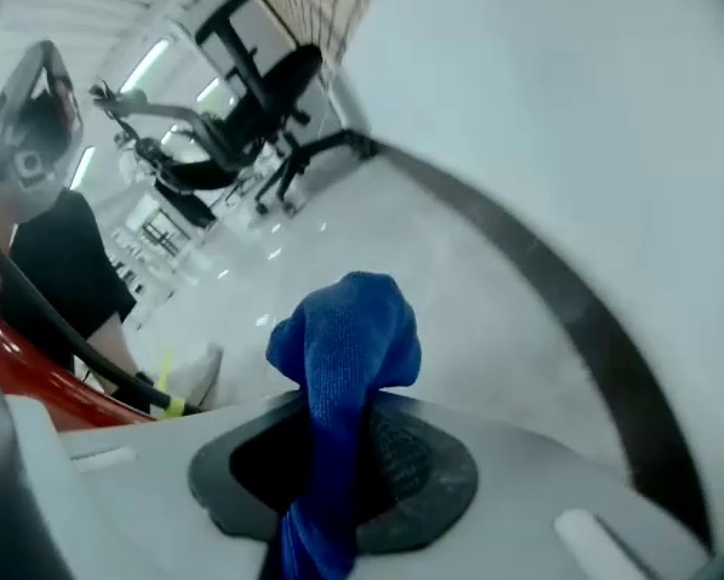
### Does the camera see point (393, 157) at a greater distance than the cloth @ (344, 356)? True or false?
true

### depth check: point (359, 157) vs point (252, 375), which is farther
It would be point (359, 157).

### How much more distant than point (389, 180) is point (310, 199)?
About 15 cm further away.

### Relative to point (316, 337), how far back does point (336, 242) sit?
That's about 34 cm.

